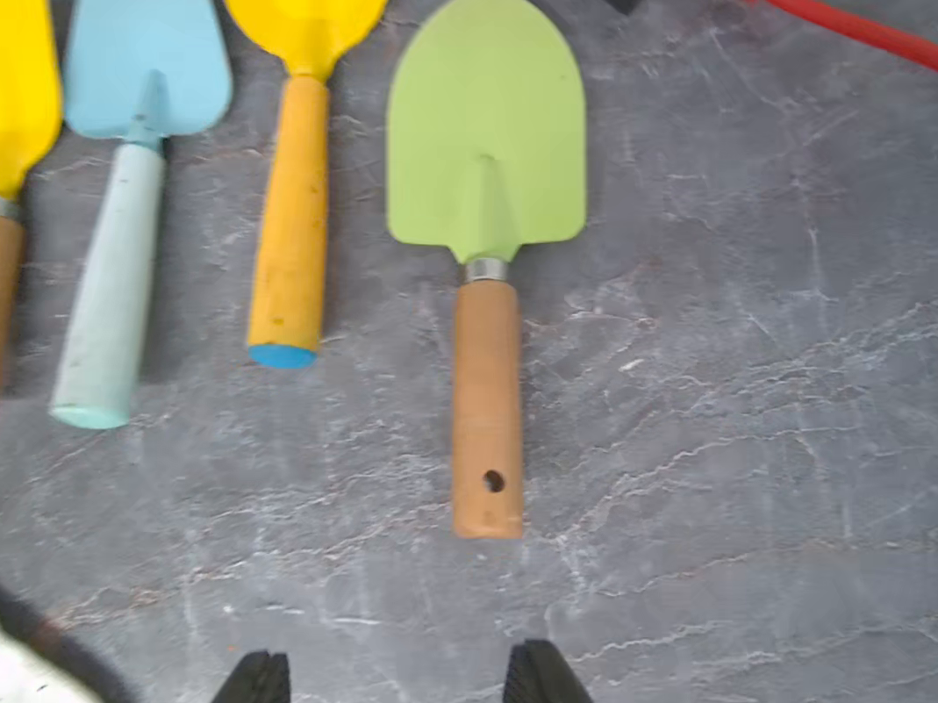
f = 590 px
The wooden handle at (488, 396) doesn't move. Which way, right or left, does the blue-capped handle at (289, 229) need to travel in the image to reach it?
[A] left [B] right
Answer: [B] right
Is the wooden handle at (488, 396) down or up from the pale blue trowel at (146, 24), going by the image?
[A] down [B] up
Answer: [A] down
down or up in the image to bring the gripper closer to the blue-capped handle at (289, 229)?
[A] up [B] down
Answer: [A] up
